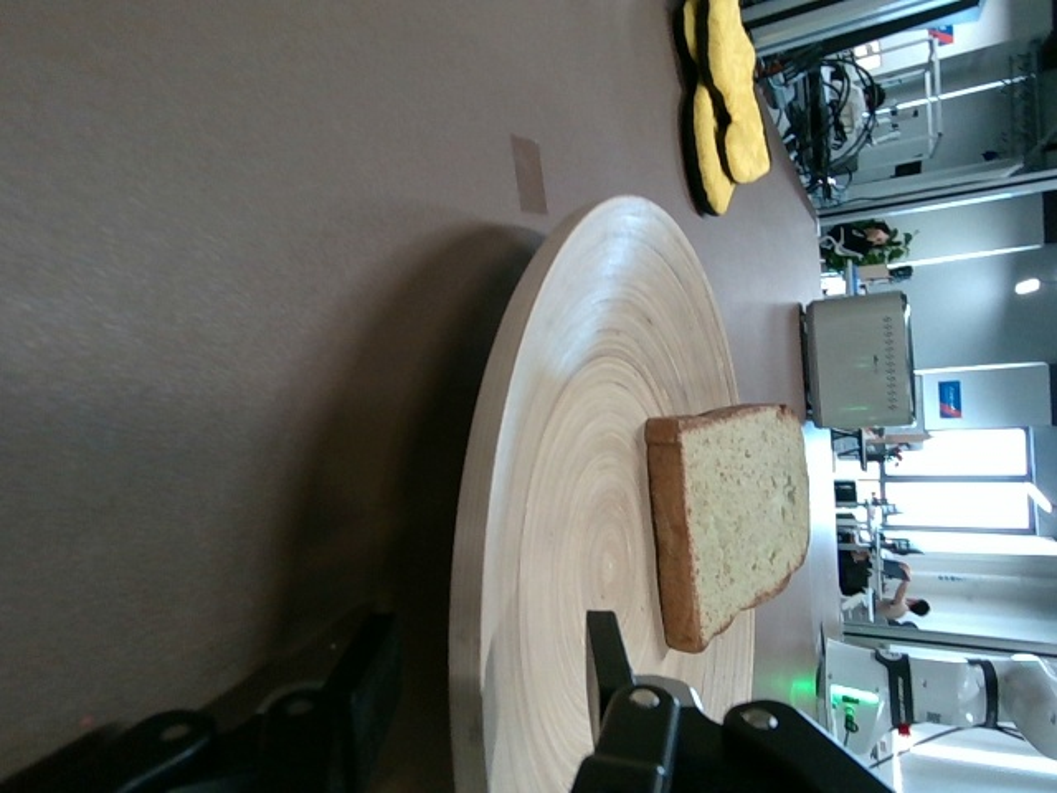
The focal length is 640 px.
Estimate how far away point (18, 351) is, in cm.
9.9
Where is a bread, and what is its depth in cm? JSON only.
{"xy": [729, 466], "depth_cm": 33.6}
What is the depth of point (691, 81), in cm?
51.8
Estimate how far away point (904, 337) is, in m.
1.114
